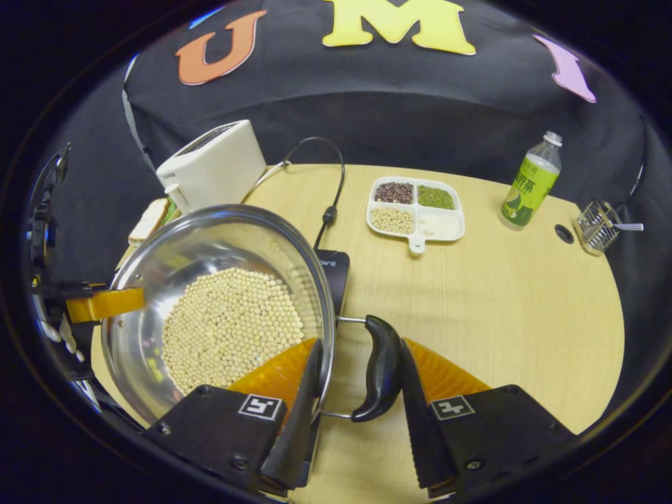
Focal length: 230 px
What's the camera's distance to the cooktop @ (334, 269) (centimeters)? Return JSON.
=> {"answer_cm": 24.9}
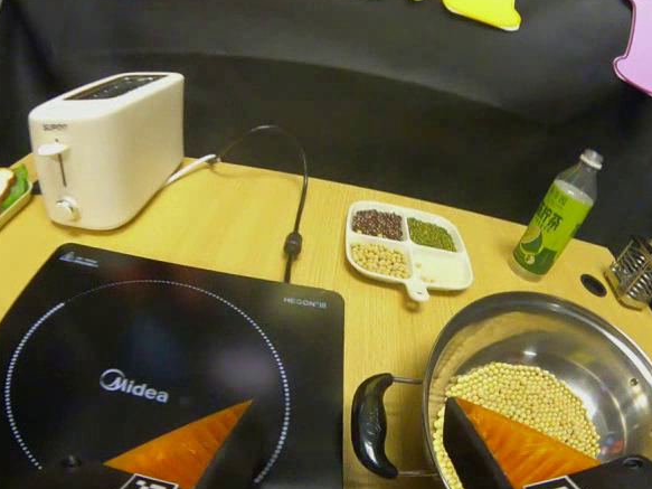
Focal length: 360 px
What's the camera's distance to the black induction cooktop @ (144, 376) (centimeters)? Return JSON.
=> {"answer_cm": 18.8}
